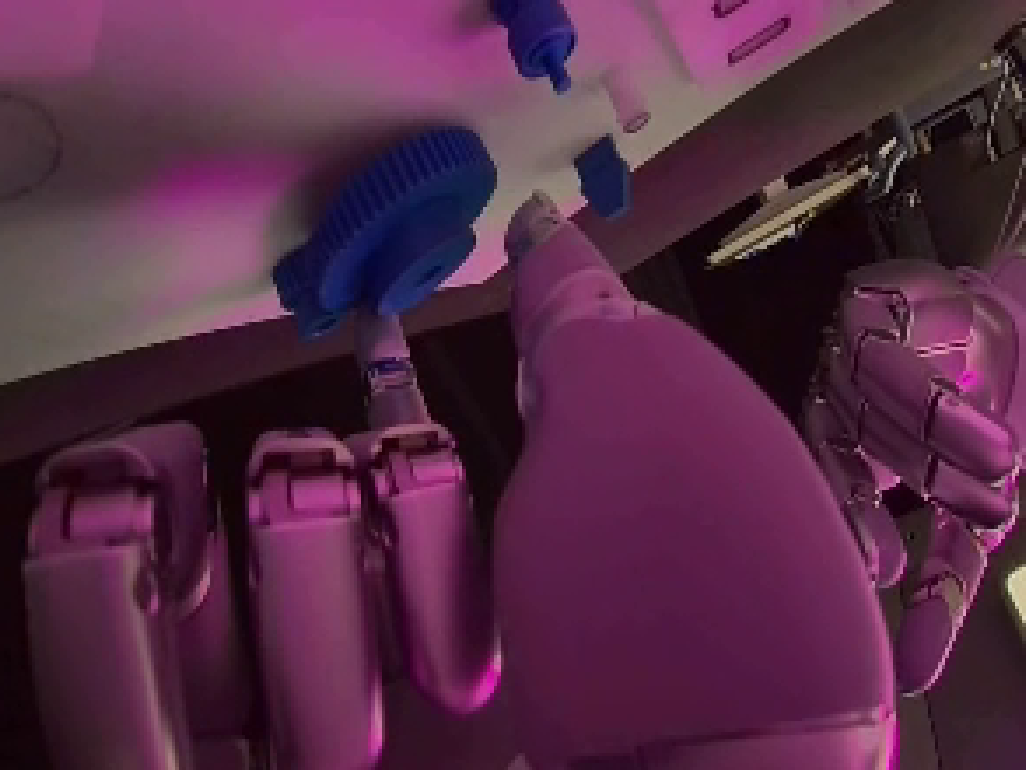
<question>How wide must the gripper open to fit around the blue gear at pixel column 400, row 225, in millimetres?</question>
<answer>Around 37 mm</answer>
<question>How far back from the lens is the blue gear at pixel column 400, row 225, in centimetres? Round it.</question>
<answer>Around 13 cm</answer>
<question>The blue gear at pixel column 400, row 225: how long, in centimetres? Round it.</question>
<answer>Around 7 cm</answer>
